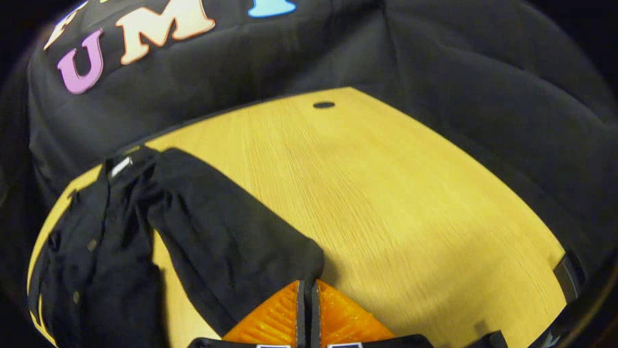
Q: What distance is point column 260, row 232 from the camera at (inches)? Tell me briefly.
A: Estimated at 8.4 inches.
Q: What distance is point column 157, row 252 from the camera at (inches)? Tell me briefly.
A: Estimated at 8.3 inches.
Q: What distance is point column 415, row 275 from the camera at (inches)? Tell me briefly.
A: Estimated at 6.3 inches.
